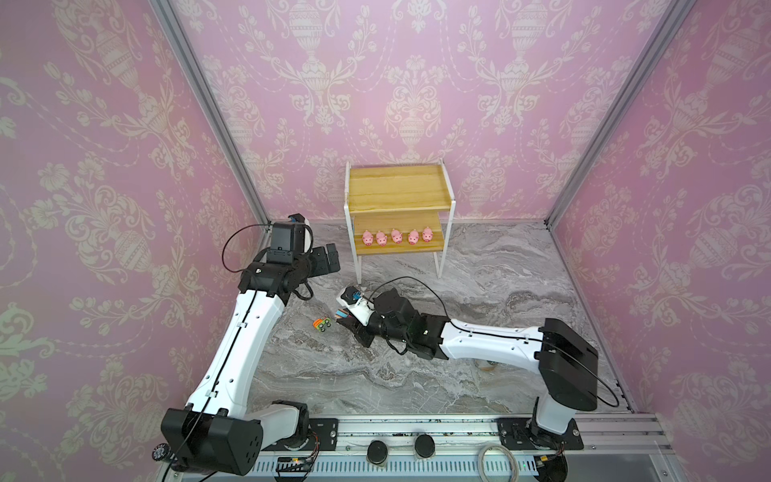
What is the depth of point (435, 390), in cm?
82.5
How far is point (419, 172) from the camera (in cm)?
91.4
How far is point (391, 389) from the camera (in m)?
0.83
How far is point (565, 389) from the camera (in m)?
0.45
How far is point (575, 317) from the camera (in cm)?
96.7
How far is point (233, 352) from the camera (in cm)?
42.9
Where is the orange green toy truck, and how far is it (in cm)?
(320, 325), 92.3 cm
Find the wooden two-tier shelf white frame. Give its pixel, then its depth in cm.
(389, 210), 79.7 cm
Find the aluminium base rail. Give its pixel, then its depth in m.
(452, 432), 0.771 m
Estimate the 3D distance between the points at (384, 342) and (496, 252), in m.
0.56
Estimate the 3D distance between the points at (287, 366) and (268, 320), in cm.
46.2
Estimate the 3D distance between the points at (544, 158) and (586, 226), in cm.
28.5
